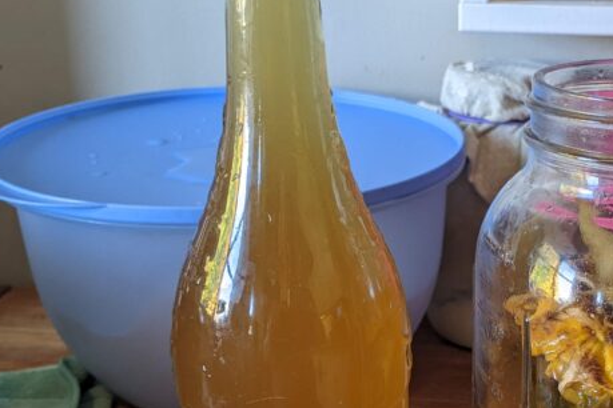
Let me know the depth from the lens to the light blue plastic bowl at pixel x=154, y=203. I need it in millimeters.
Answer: 720 millimeters.
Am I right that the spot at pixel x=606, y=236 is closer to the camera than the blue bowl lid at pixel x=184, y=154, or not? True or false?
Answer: True.
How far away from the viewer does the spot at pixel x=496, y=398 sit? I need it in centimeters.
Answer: 62.6 centimeters.
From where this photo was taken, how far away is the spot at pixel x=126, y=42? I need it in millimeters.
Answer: 921 millimeters.
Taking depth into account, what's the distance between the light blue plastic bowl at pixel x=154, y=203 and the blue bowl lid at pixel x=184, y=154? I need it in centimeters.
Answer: 6.8 centimeters.
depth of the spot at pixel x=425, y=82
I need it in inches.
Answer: 36.4 inches.
